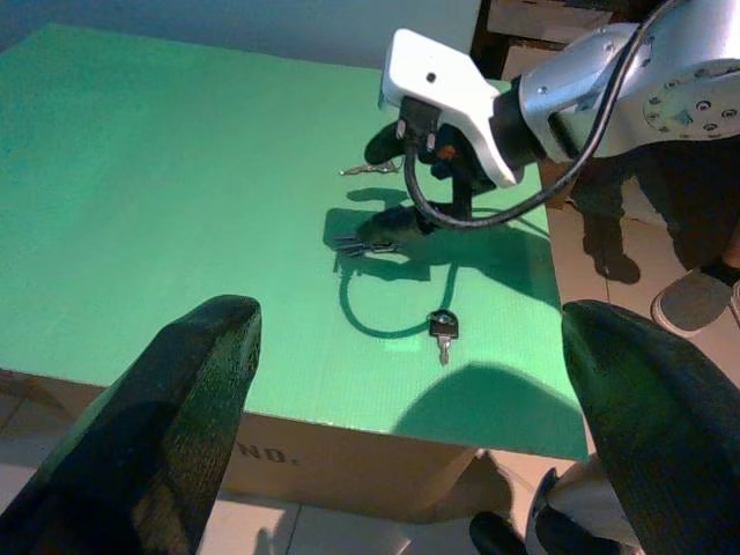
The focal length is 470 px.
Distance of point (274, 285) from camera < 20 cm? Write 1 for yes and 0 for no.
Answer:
0
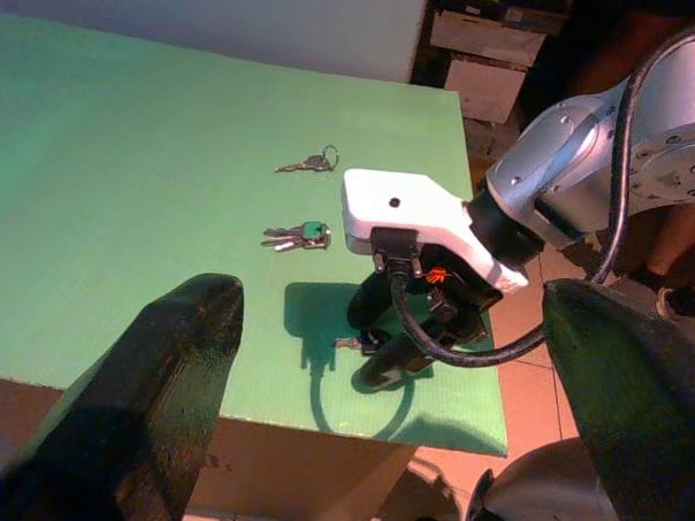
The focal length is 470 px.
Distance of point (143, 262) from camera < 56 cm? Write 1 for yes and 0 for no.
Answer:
1
